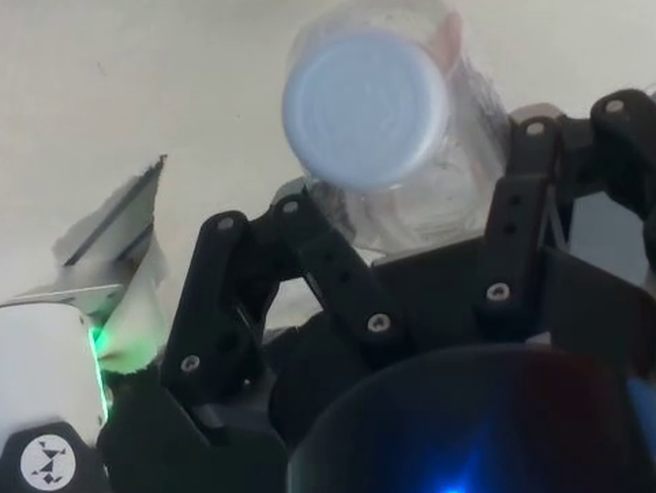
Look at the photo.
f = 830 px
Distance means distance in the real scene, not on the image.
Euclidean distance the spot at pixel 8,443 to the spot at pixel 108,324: 13.6 cm
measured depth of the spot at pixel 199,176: 52.8 cm
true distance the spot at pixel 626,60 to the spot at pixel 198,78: 34.2 cm
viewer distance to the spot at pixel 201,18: 37.2 cm
